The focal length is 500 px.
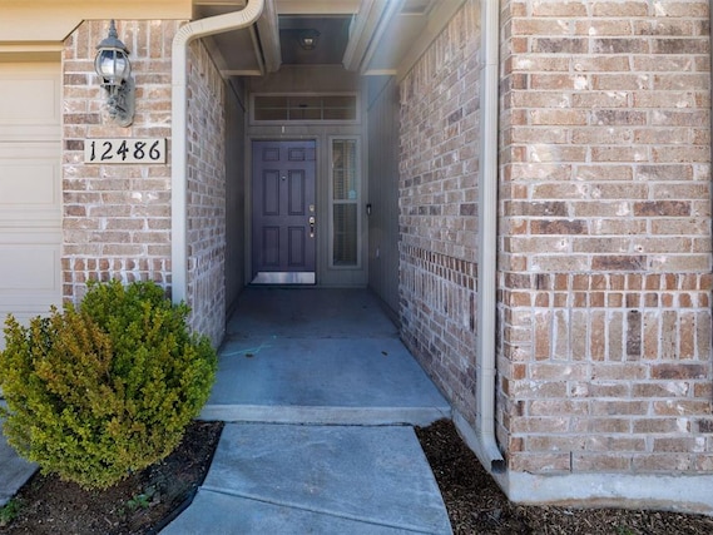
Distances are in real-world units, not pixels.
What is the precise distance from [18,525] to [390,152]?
13.4 ft

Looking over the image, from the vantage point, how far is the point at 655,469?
7.53ft

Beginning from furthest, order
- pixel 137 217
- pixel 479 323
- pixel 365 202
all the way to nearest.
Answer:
pixel 365 202 > pixel 137 217 > pixel 479 323

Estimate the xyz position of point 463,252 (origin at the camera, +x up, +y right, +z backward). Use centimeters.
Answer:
(8, 57, -274)

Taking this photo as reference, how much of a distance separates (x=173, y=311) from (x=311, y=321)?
2.51m

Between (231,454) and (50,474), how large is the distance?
84cm

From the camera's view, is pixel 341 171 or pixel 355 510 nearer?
pixel 355 510

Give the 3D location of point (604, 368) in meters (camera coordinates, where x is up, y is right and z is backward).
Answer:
(-0.45, 1.11, -2.28)

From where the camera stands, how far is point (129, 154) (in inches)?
111

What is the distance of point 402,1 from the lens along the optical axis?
3.06 m

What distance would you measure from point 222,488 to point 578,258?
188cm

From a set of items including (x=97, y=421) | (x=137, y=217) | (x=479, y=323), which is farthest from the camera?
(x=137, y=217)

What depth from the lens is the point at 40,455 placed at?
1957 millimetres

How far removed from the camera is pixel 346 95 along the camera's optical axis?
6745mm

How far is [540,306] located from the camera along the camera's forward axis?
224 cm

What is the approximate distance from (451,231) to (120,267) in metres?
1.93

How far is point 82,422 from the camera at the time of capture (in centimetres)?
197

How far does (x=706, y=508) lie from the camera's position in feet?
7.54

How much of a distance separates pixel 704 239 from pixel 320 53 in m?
4.91

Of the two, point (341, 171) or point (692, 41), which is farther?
point (341, 171)

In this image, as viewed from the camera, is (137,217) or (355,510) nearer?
(355,510)

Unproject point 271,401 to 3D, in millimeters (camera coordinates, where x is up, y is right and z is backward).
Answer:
(-785, -500, -2933)

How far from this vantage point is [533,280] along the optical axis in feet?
7.31
